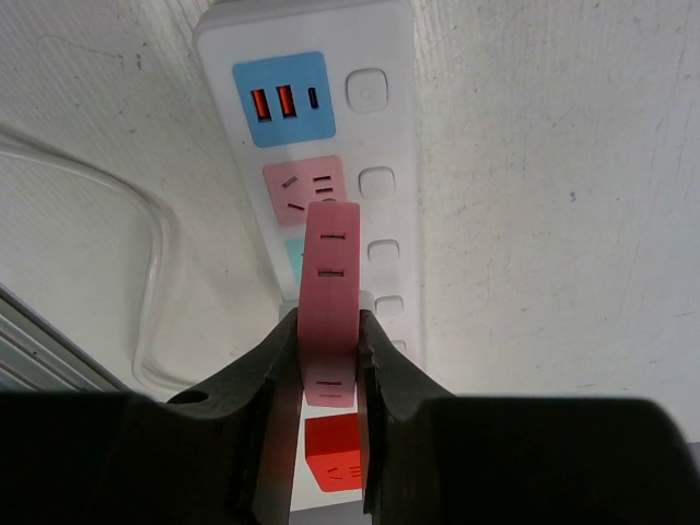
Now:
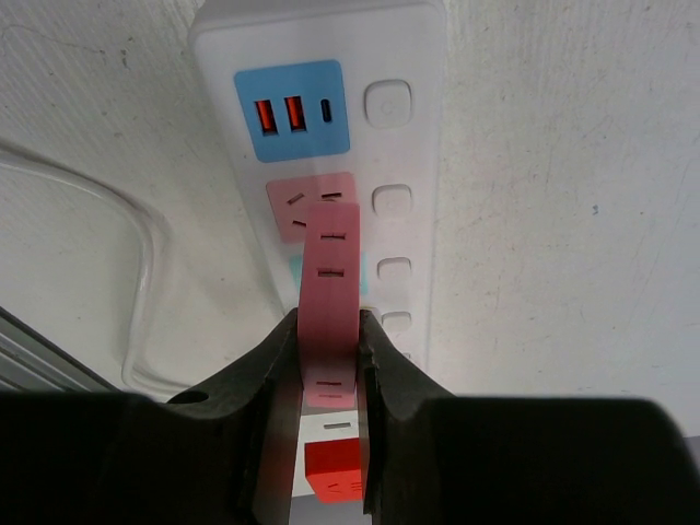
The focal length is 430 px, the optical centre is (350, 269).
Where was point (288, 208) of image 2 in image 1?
[283, 191]
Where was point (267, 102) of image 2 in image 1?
[261, 91]
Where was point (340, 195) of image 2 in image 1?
[330, 178]
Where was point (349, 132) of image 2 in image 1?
[334, 118]
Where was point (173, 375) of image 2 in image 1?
[179, 372]
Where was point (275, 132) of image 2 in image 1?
[269, 119]
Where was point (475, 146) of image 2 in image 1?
[453, 135]
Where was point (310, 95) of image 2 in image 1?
[298, 84]
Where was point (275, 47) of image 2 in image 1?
[266, 42]
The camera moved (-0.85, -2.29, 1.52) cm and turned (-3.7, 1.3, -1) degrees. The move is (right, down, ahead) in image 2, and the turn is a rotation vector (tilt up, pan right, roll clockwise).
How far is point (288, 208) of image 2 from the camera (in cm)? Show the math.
Same point in image 1: (283, 191)
Lens distortion: small
Without the rotation = (283, 191) rotated by (3.7, -1.3, 1) degrees = (274, 160)
Disparity in y = 160 - 208 = -48 px
Pixels from centre = 160 - 269 = -109 px
Depth = (focal length * move down - pixels from centre * move ahead) / disparity = (430 * (-2.29) - (-109) * 1.52) / (-48) = (-984.7 - (-165.68)) / (-48) = -819.02 / (-48) = 17.1 cm
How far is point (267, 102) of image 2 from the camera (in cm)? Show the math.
Same point in image 1: (261, 91)
Lens distortion: small
Without the rotation = (261, 91) rotated by (3.7, -1.3, 1) degrees = (251, 55)
Disparity in y = 55 - 102 = -47 px
Pixels from centre = 55 - 269 = -214 px
Depth = (focal length * move down - pixels from centre * move ahead) / disparity = (430 * (-2.29) - (-214) * 1.52) / (-47) = (-984.7 - (-325.28)) / (-47) = -659.42 / (-47) = 14.0 cm
